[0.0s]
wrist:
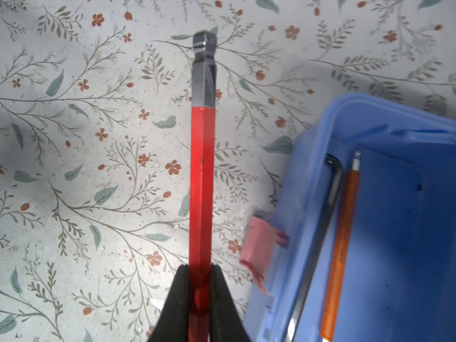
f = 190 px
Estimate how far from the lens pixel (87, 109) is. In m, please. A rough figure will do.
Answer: Somewhere near 0.21 m.
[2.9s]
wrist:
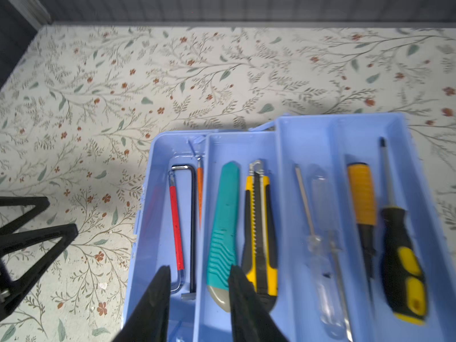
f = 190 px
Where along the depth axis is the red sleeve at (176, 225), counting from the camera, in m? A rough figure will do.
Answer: About 0.31 m.
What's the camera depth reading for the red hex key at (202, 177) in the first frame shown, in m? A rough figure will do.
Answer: Estimated at 0.08 m.
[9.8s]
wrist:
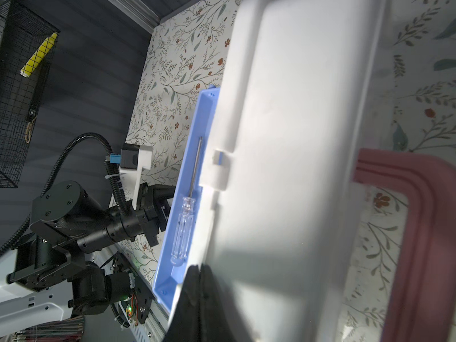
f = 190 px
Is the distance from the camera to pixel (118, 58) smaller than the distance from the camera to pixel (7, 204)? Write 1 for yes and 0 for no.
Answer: 0
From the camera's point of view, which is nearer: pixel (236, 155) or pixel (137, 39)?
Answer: Pixel (236, 155) is nearer.
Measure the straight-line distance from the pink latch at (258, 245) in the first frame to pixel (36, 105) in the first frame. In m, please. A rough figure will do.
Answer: Roughly 0.30 m.
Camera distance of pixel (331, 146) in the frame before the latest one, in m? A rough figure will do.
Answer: 0.23 m from the camera.
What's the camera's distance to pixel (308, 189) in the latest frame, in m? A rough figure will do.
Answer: That's 0.08 m.
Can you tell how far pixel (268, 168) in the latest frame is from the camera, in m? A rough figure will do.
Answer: It's 0.09 m away.
